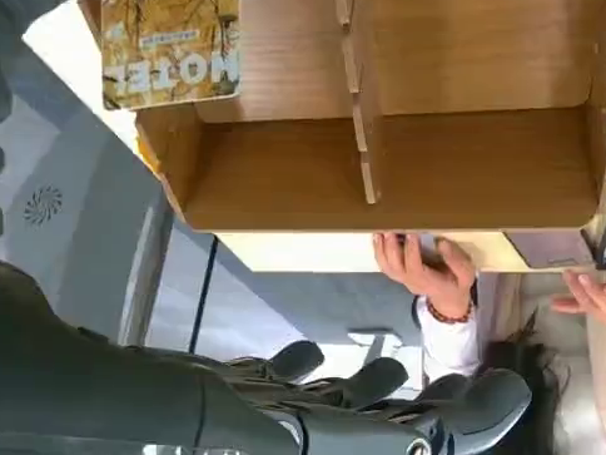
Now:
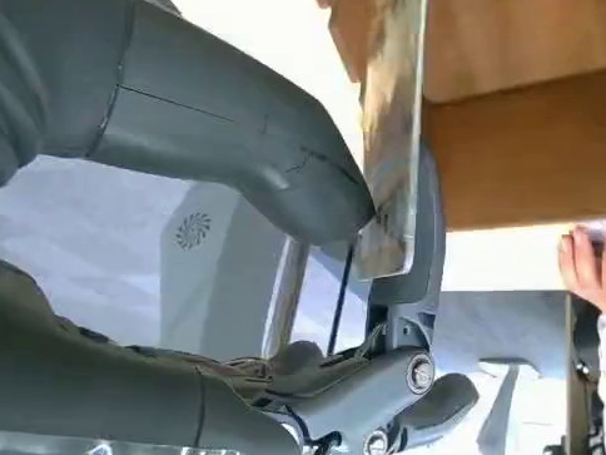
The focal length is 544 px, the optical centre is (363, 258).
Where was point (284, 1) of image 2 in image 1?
hidden
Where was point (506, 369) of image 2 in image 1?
[372, 338]
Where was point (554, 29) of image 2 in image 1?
[295, 86]
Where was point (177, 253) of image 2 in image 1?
[26, 228]
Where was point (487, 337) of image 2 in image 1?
[356, 310]
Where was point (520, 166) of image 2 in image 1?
[265, 189]
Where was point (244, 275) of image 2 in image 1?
[103, 250]
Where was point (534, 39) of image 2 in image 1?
[282, 91]
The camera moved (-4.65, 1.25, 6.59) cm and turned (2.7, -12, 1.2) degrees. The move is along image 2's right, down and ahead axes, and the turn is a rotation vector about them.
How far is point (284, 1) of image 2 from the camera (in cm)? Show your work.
In image 1: hidden, so can't triangulate
Estimated depth ≈ 29.2 cm
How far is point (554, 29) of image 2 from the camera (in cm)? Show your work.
In image 1: (295, 86)
Lens distortion: small
Without the rotation = (295, 86) rotated by (-2.7, 12, -1.2) degrees = (406, 115)
Shift in x = 406 − 554 = -148 px
Pixels from centre = 406 − 363 = 43 px
Depth = (focal length × move right − pixels from centre × move ahead) / shift = (544 × (-4.65) − 43 × 6.59) / (-148) = (-2529.6 − 283.37) / (-148) = -2812.97 / (-148) = 19.0 cm
